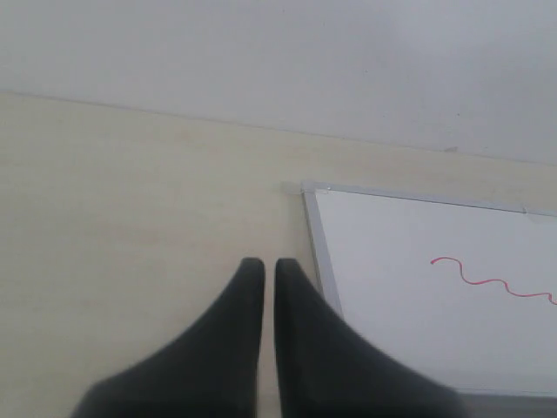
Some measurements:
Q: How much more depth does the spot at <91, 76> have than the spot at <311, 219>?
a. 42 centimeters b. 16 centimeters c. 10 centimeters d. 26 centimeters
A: b
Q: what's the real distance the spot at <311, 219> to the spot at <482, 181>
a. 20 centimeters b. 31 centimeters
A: b
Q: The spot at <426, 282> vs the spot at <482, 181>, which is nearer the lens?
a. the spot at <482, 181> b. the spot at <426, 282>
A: b
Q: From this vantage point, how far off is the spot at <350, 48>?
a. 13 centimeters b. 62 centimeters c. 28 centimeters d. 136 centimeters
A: b
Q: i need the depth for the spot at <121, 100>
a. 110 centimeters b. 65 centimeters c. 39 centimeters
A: b
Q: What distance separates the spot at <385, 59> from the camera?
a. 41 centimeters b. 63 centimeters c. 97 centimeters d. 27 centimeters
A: b
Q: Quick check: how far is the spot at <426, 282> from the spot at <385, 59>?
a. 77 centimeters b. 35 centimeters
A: b
